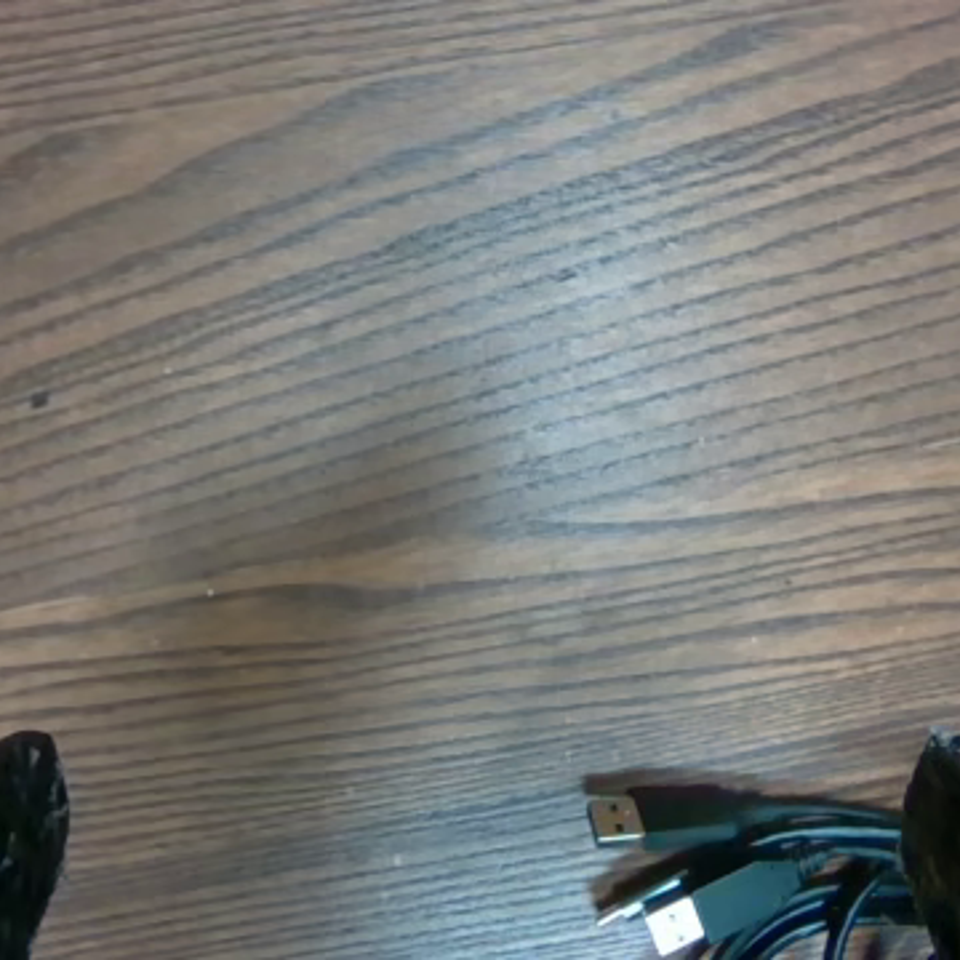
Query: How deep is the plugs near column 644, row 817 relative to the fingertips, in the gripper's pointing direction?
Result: 9.9 centimetres
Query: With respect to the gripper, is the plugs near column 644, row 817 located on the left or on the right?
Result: right
